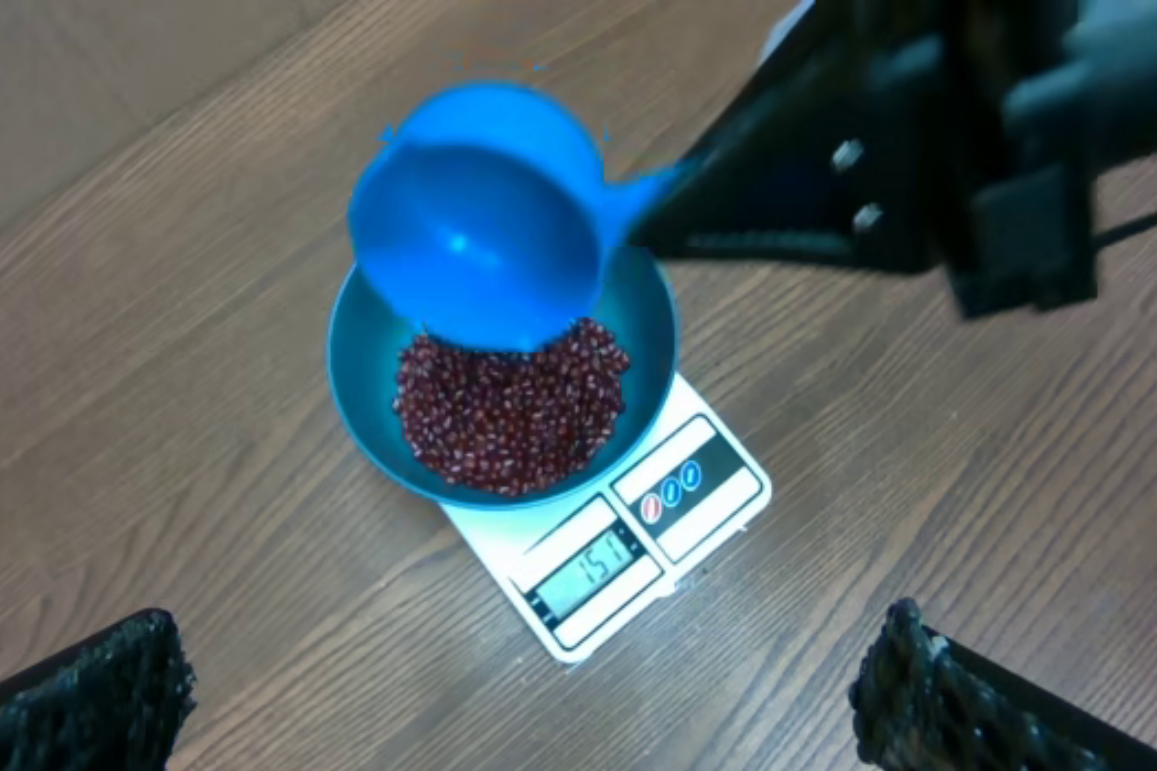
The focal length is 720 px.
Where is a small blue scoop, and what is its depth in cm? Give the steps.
Pixel: (492, 219)
Opposite edges: (427, 329), (558, 106)
Size in the image = √((558 - 427)² + (329 - 106)²) = 259 px
Actual size ≈ 8.8 cm
Distance from the camera = focal length × actual size / size in the image = 720 × 8.8 / 259 = 24.5 cm
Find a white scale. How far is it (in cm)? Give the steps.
Pixel: (589, 554)
Opposite edges: (504, 590), (723, 422)
Size in the image = √((723 - 504)² + (590 - 422)²) = 276 px
Actual size ≈ 15.2 cm
Distance from the camera = focal length × actual size / size in the image = 720 × 15.2 / 276 = 39.7 cm
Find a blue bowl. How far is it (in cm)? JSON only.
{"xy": [369, 333], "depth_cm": 36.9}
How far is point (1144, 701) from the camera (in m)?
0.365
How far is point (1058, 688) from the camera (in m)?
0.369
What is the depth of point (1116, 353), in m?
0.422
